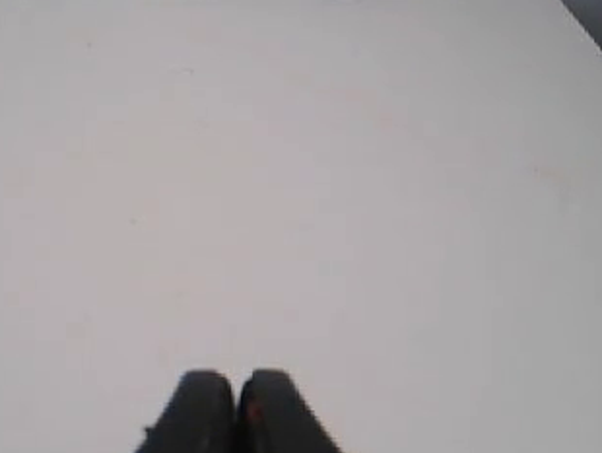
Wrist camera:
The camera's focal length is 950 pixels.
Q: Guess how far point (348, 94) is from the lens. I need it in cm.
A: About 57.0 cm.
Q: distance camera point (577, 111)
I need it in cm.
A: About 56.6 cm.
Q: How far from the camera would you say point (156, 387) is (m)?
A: About 0.364 m.
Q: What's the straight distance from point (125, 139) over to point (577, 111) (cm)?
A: About 25.9 cm.
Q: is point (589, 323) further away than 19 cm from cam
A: Yes.
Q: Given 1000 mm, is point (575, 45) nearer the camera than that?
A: Yes.
